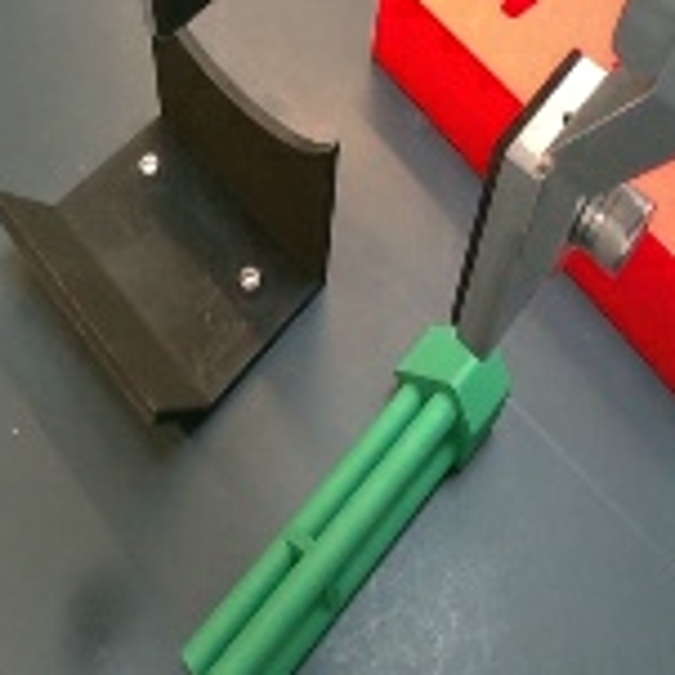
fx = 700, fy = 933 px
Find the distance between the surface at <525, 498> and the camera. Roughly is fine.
Roughly 31 centimeters.

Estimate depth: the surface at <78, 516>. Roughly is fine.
Around 29 centimeters.

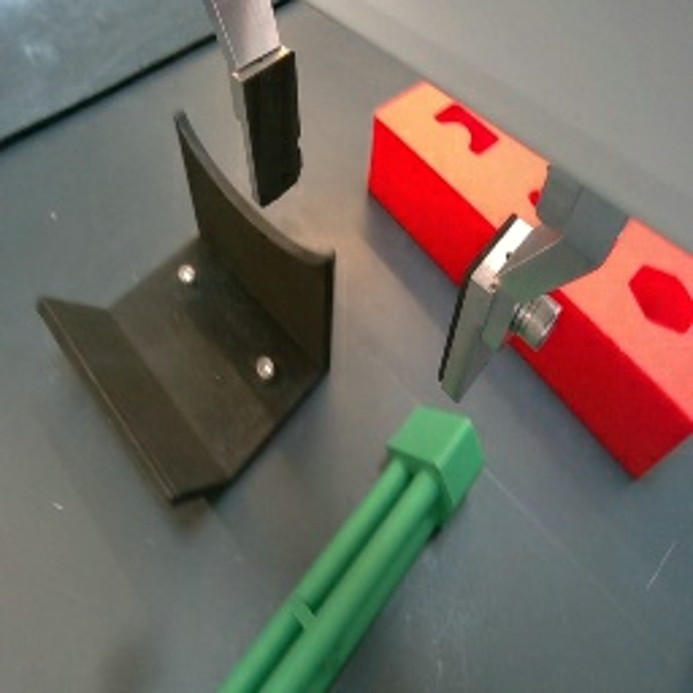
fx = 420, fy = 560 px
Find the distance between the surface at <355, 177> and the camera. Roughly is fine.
Roughly 34 centimeters.

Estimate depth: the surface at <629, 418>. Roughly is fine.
Around 22 centimeters.

